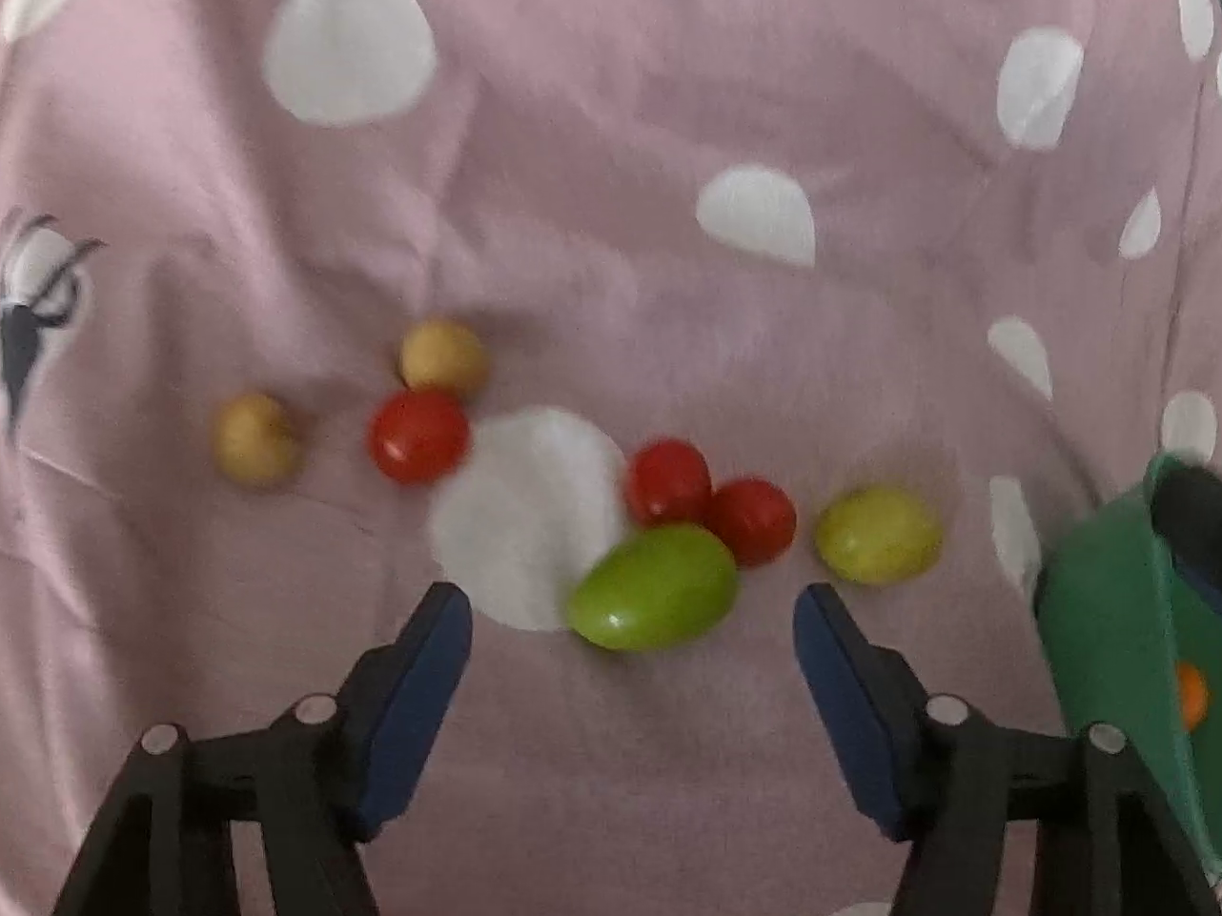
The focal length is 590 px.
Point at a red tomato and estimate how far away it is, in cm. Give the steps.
Position in the image: (419, 434)
Endpoints: (416, 389), (422, 483)
Apparent size = √((422 − 416)² + (483 − 389)²) = 94 px
Physical size ≈ 2.6 cm
Depth = focal length × physical size ÷ apparent size = 590 × 2.6 ÷ 94 = 16.3 cm
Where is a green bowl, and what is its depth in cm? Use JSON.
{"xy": [1118, 614], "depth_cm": 15.1}
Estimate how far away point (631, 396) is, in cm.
20.0
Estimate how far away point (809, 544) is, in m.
0.193
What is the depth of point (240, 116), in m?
0.128
